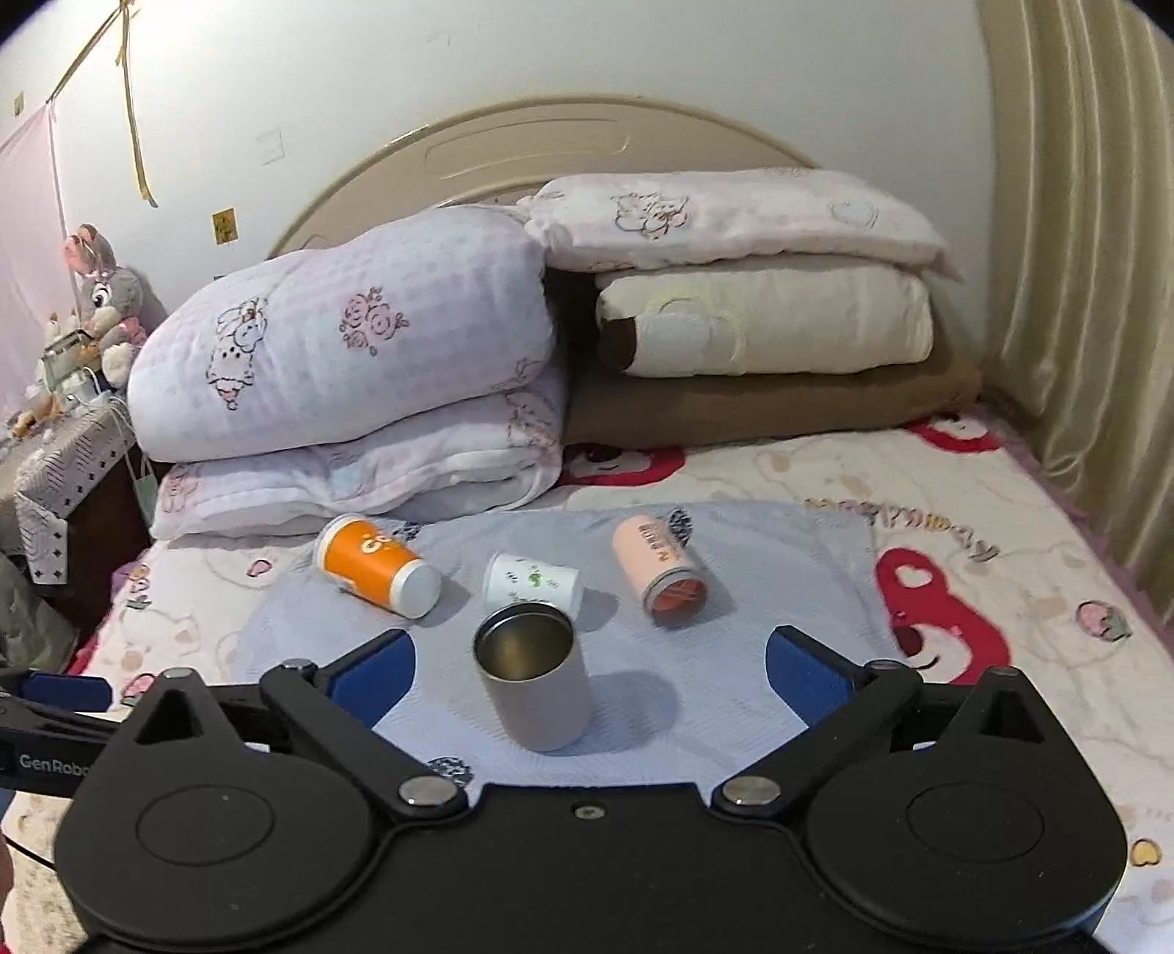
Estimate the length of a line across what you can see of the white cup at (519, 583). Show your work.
Actual span ≈ 8.8 cm
Edges: (484, 579), (582, 591)
Apparent span = sqrt((582 - 484)^2 + (591 - 579)^2) = 99 px
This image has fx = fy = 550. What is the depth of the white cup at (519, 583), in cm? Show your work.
Distance from the camera = focal length * actual span / apparent span = 550 * 8.8 / 99 = 48.9 cm
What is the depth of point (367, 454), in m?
0.651
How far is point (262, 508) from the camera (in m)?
0.642
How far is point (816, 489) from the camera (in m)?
0.655
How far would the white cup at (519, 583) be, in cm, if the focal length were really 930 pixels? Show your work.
Distance from the camera = focal length * actual span / apparent span = 930 * 8.8 / 99 = 82.7 cm
